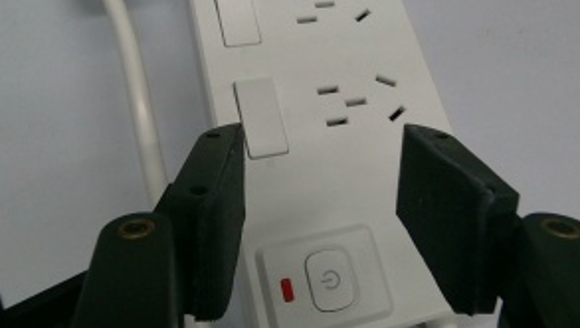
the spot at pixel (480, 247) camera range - 7.7cm
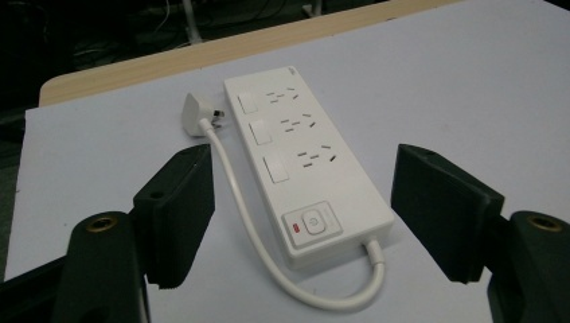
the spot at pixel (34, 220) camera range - 24.3cm
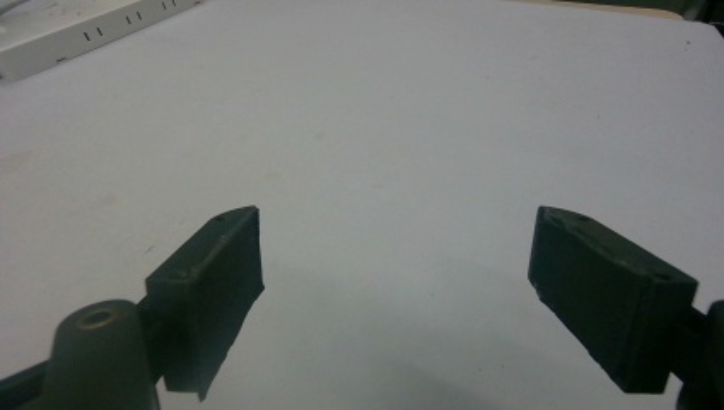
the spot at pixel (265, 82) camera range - 28.9cm
